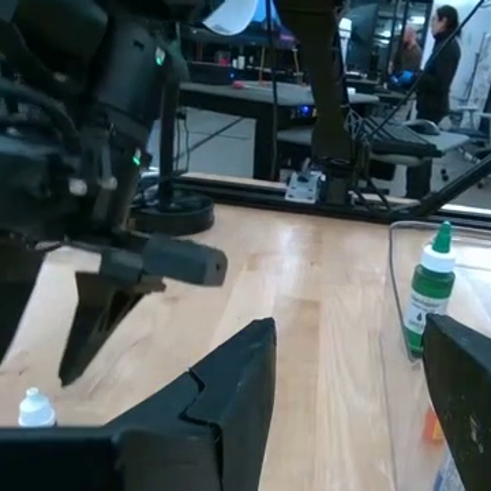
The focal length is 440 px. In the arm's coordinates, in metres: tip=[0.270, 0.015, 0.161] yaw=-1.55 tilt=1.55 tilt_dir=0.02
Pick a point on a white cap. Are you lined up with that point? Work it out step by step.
White cap: pixel (36, 409)
Spot straight below the gripper: below the picture
Error right in the picture ≈ -0.148 m
Error up in the picture ≈ 0.100 m
Picture right, in the arm's axes = (cos(yaw), sin(yaw)) = (cos(-1.55), sin(-1.55)) = (0.021, -1.000)
Picture up, in the arm's axes = (-sin(yaw), cos(yaw)) = (1.000, 0.021)
Move = error right × picture right + error up × picture up = -0.148 × (0.021, -1.000) + 0.100 × (1.000, 0.021) = (0.097, 0.150) m
Target = tip + move = (0.270, 0.015) + (0.097, 0.150) = (0.367, 0.165) m
Distance to move = √(0.097² + 0.150²) = 0.179 m
Lined up (within 0.02 m)? 0.179 ≥ 0.02, so no
